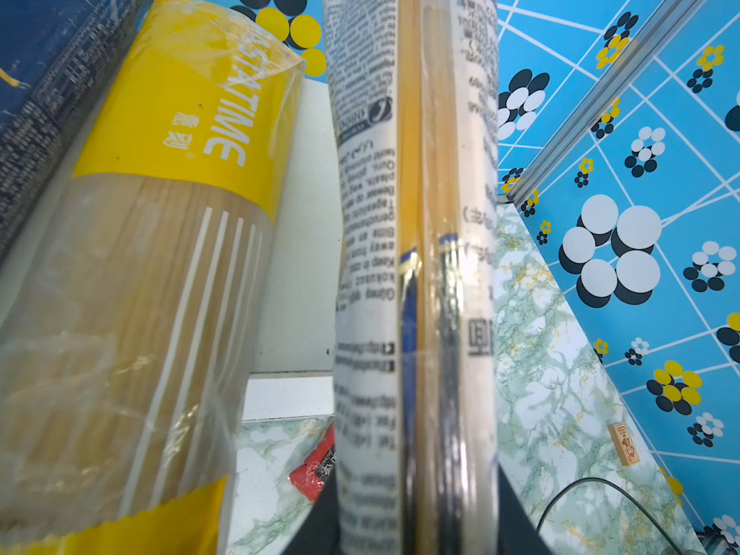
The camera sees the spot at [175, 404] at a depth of 101mm.
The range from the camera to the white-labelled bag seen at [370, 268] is 65mm.
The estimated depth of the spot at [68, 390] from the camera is 95mm.
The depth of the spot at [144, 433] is 95mm.
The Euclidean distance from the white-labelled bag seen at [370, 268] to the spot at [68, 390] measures 87mm.
